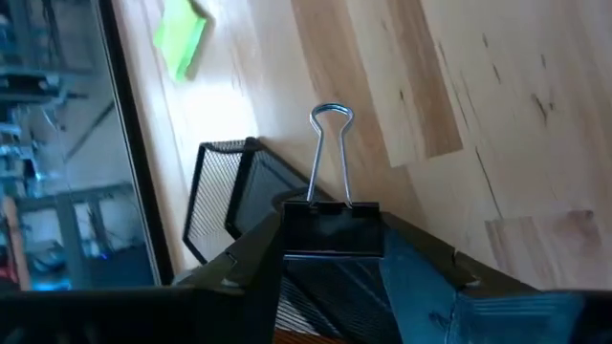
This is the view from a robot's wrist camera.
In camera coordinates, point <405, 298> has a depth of 81 millimeters.
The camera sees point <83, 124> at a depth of 3516 millimeters.
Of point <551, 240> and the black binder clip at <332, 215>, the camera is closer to the black binder clip at <332, 215>.
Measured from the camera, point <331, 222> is 101 millimeters away.
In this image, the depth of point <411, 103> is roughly 180 millimeters.
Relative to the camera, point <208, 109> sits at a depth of 321 millimeters.
